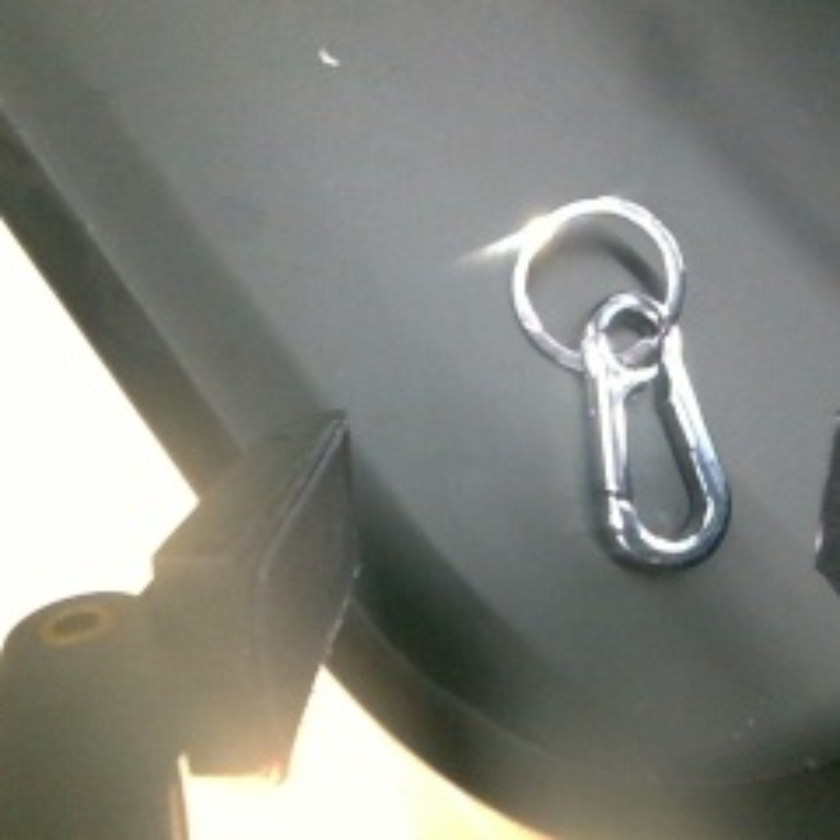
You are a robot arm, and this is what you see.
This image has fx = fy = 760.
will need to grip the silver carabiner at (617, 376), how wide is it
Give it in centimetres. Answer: It's about 2.0 cm across.
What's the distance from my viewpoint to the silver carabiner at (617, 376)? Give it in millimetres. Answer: I'd say 139 mm.
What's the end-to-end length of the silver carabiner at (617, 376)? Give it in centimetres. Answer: My estimate is 5.0 cm.
